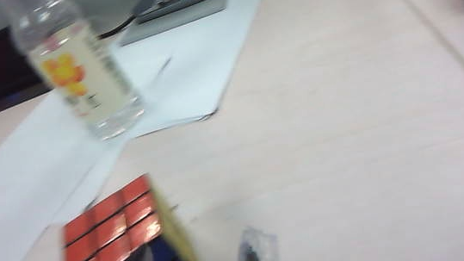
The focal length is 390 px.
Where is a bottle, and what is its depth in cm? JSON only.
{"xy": [52, 34], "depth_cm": 34.7}
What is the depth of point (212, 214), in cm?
27.3
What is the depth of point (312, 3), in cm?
45.3
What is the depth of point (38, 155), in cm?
44.8
